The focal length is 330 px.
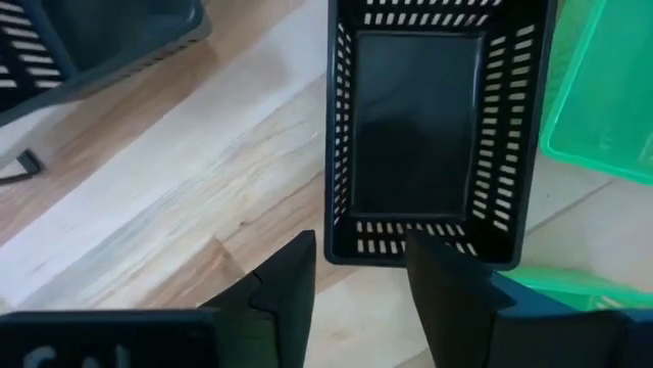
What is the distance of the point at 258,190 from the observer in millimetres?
243

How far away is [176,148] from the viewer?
240mm

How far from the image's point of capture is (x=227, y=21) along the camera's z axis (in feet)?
0.721

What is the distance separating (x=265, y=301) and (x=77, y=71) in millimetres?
202

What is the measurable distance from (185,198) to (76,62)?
0.106 m

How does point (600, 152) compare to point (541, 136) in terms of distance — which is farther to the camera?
point (600, 152)

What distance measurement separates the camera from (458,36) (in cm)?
21.3

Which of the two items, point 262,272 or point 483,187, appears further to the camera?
point 483,187

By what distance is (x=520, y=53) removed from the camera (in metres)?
0.179

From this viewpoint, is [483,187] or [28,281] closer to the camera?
[483,187]

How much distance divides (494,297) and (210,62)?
225mm

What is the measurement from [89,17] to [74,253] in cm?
17.8

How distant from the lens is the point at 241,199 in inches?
9.64

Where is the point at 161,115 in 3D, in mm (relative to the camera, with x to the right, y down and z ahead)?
(-120, -52, 235)

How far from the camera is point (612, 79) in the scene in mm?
215

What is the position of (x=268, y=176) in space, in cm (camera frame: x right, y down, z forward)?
(-4.4, -0.8, 24.0)

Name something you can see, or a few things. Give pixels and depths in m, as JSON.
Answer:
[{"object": "black basket", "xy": [423, 134], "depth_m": 0.227}]

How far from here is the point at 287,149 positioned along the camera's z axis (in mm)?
235
